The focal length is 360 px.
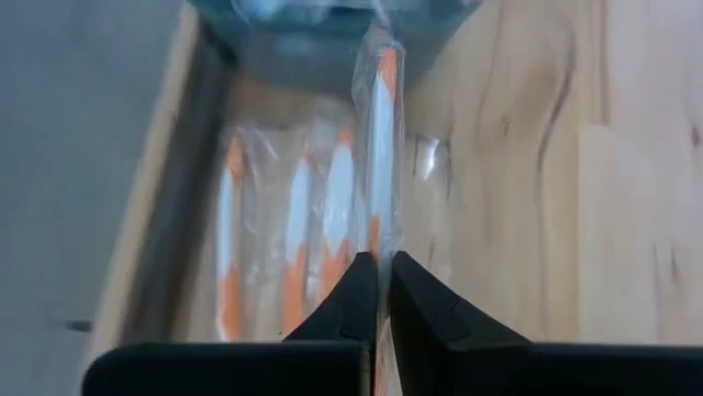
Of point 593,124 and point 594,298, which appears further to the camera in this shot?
point 593,124

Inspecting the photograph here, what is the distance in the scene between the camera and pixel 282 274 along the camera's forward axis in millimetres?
204

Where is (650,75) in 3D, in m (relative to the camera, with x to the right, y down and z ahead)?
(0.196, -0.083, 0.232)

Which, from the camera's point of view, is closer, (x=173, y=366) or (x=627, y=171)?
(x=173, y=366)

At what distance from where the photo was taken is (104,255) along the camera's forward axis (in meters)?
0.206

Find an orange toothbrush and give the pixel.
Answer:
(381, 132)

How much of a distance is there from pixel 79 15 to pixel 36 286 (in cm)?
18.7

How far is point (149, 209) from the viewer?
0.658ft

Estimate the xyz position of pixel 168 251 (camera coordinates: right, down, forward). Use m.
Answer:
(-0.106, 0.028, 0.202)

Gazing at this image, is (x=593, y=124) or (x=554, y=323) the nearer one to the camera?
(x=554, y=323)

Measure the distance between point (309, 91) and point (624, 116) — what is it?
20.4cm

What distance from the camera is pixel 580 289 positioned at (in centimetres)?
20.4

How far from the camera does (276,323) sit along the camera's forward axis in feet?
0.647

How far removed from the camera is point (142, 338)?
0.621 feet

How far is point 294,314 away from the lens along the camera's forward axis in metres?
0.196

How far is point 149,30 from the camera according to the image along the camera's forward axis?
0.786 ft

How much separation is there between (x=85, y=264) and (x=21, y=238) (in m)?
0.044

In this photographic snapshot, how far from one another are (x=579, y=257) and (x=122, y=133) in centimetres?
28.8
